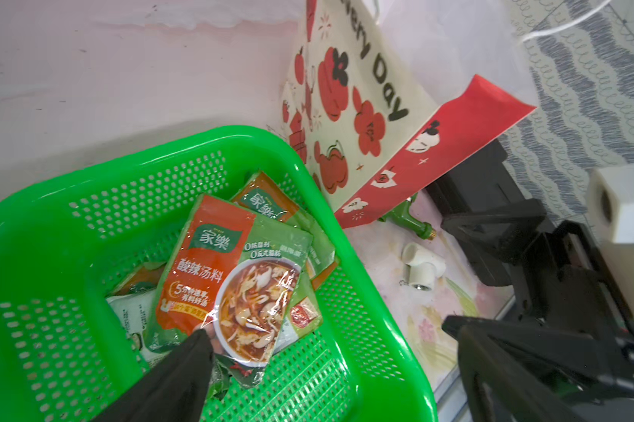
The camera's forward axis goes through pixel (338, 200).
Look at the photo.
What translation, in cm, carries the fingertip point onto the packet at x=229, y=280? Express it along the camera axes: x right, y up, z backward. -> (-10.6, -2.8, -16.3)
